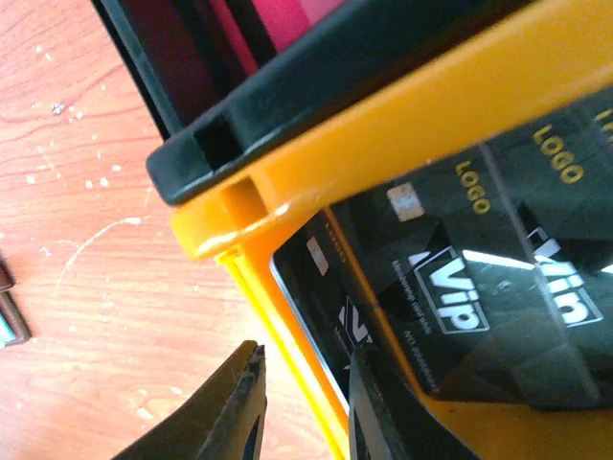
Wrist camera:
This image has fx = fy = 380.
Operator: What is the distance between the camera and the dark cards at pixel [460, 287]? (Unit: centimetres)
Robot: Somewhere near 11.2 centimetres.
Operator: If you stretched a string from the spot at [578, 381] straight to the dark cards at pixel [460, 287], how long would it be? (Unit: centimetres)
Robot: Roughly 3.9 centimetres in a straight line.
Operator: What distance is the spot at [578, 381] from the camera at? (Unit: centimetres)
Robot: Looks like 10.3 centimetres.
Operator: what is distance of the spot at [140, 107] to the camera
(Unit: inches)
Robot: It's 6.4 inches away.
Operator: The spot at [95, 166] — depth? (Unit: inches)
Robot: The camera is 7.4 inches from the spot at [95, 166].
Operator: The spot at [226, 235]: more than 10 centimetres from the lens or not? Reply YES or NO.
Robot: NO
